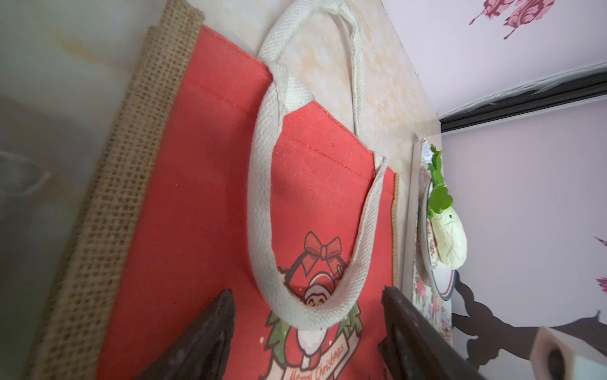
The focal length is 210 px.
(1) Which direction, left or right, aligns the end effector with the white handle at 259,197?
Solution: With respect to the fingers, the white handle at 259,197 is located on the left.
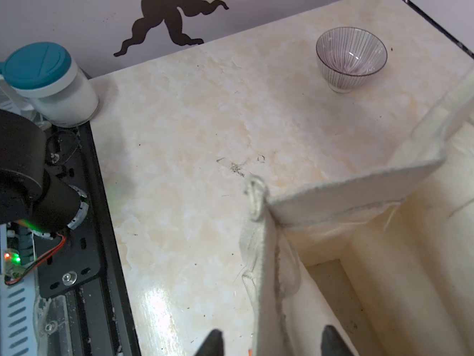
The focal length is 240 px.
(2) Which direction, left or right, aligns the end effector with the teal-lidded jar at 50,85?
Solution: With respect to the fingers, the teal-lidded jar at 50,85 is located on the left.
